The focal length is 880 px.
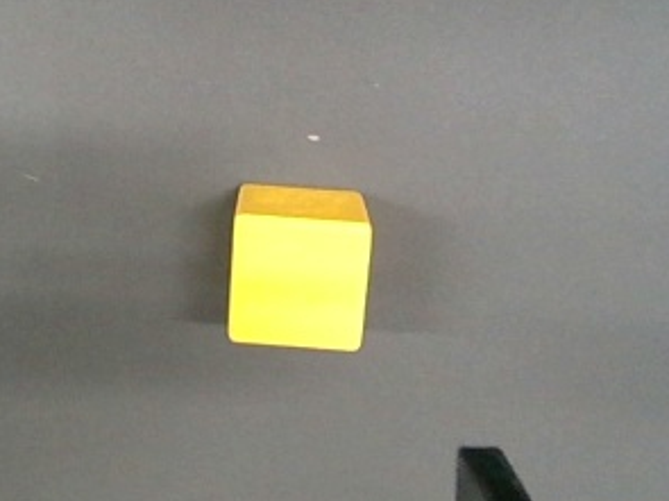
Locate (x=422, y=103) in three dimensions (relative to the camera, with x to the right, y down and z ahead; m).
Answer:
(0.035, -0.060, 0.359)

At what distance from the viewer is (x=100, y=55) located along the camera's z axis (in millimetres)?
343

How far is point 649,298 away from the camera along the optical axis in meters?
0.392

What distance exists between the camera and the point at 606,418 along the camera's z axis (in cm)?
40.7

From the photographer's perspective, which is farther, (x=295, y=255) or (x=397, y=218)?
(x=397, y=218)

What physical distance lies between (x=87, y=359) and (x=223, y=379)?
61mm

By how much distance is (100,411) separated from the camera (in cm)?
39.1

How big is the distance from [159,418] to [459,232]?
0.155 metres

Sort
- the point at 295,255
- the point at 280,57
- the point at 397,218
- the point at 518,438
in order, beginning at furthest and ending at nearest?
1. the point at 518,438
2. the point at 397,218
3. the point at 280,57
4. the point at 295,255

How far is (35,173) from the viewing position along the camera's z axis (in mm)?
356

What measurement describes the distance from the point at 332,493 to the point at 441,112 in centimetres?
17.8

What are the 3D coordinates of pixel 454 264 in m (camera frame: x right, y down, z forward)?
(0.050, 0.005, 0.381)

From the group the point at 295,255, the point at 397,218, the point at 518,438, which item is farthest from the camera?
the point at 518,438

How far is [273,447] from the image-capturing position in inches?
15.81

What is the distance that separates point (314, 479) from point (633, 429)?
0.468 ft

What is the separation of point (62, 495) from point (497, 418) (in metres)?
0.199

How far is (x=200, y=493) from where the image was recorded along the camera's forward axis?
0.406 metres

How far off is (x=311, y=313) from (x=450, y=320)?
8.1 centimetres

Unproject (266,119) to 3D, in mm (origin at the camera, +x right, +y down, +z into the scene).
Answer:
(-28, -54, 357)

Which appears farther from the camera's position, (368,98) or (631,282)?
(631,282)

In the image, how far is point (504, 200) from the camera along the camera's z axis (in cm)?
37.4

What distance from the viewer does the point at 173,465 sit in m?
0.401
